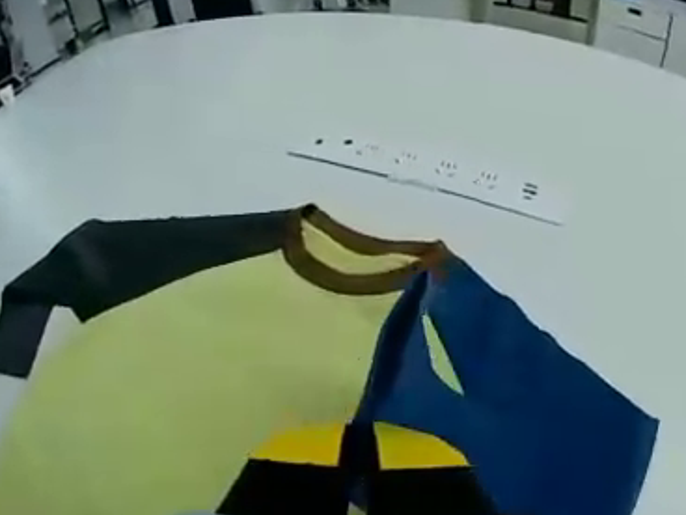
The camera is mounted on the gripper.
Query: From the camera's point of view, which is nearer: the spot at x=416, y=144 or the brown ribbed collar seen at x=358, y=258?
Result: brown ribbed collar seen at x=358, y=258
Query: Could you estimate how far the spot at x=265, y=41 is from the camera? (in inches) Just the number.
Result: 30.2
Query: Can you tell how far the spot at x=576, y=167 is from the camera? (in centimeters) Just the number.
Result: 36.0
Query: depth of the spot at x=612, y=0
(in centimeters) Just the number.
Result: 126.9
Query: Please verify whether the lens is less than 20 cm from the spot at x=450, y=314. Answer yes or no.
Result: No
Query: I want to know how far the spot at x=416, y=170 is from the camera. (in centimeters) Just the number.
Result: 37.9
